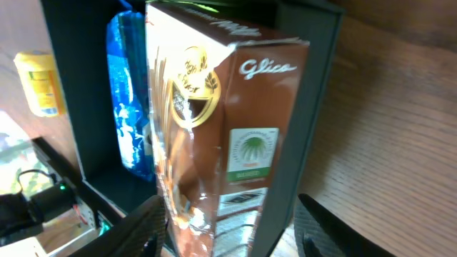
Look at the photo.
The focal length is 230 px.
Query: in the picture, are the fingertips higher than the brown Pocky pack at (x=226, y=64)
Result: no
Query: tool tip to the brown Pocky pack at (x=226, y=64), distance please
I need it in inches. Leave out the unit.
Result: 2.5
